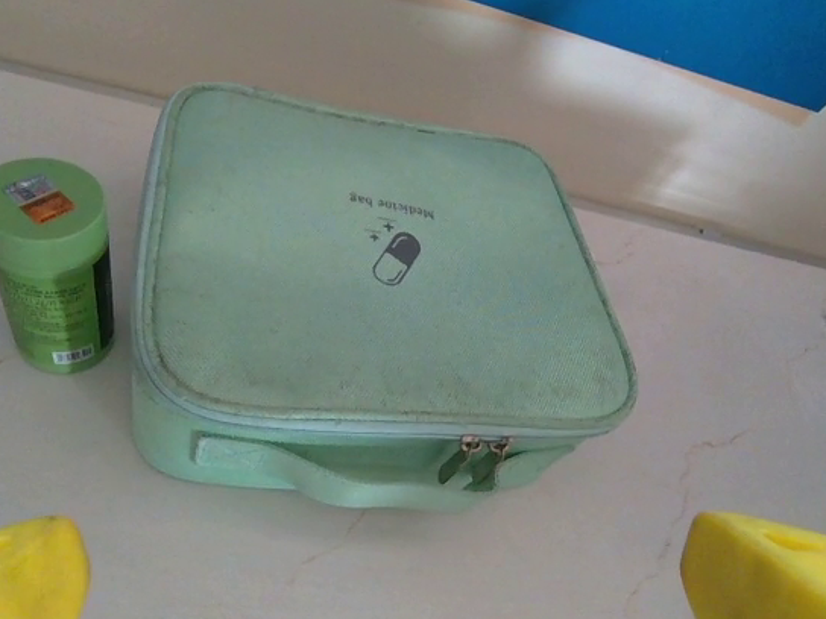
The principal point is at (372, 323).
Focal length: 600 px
(1) To reach the green canister, what x, y, z offset in mm should be added to the fingertip position? Axes are the camera's: x right, y up, z forward.
Solution: (-139, 83, 151)
